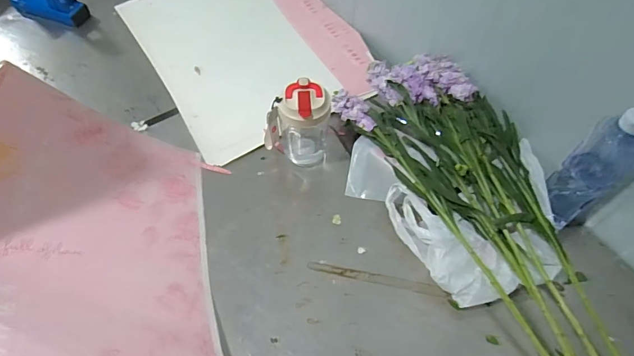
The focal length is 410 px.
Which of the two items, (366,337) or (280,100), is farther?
(280,100)

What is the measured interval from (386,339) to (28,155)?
540 mm

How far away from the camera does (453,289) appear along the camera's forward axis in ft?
1.976

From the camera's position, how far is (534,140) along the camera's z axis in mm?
689

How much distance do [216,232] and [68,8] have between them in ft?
2.480

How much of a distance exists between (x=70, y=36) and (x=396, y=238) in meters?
0.917

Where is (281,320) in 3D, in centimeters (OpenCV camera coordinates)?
(-5.2, 20.4, 59.9)

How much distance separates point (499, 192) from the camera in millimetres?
648

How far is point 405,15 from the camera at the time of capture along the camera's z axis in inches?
32.92

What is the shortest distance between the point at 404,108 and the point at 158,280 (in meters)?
0.484

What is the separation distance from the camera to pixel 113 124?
0.637m

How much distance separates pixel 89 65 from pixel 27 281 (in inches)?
24.53

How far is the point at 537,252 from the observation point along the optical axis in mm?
634

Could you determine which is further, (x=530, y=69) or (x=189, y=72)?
(x=189, y=72)

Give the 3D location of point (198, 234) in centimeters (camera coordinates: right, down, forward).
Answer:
(-19.4, 9.2, 66.2)

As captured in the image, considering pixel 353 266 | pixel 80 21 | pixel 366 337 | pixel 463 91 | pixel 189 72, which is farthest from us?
pixel 80 21

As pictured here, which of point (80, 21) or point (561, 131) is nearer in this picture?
point (561, 131)

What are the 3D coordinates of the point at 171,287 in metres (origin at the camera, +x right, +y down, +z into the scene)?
(-0.208, 0.155, 0.578)

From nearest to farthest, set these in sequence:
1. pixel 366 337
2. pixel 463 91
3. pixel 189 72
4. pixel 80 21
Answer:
pixel 366 337, pixel 463 91, pixel 189 72, pixel 80 21

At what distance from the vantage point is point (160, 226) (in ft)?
2.085

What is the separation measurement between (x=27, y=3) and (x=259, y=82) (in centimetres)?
69.7

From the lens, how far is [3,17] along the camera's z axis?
0.994 metres

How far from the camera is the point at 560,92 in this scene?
2.086 feet
